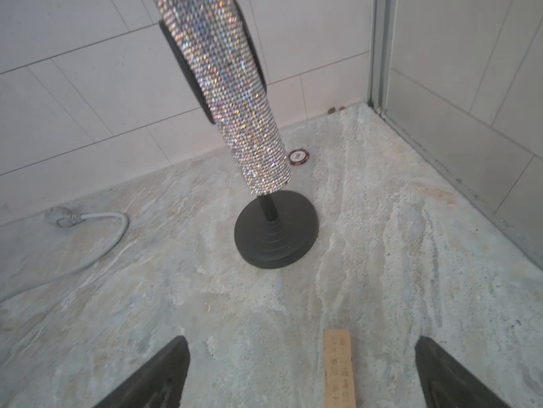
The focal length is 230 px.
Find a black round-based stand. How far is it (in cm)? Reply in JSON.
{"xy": [277, 229], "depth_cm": 28.5}
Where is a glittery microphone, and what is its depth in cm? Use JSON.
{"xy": [231, 87], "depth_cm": 13.2}
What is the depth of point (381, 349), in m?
0.206
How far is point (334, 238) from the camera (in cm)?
28.6
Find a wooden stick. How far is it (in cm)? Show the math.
Location: (338, 367)
Opposite edges: (324, 368), (352, 368)
Span in the image = 352 - 324 = 28 px
Actual span ~ 2.4 cm
Depth = focal length * actual span / span in the image = 230 * 2.4 / 28 = 19.7 cm
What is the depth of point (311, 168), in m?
0.376
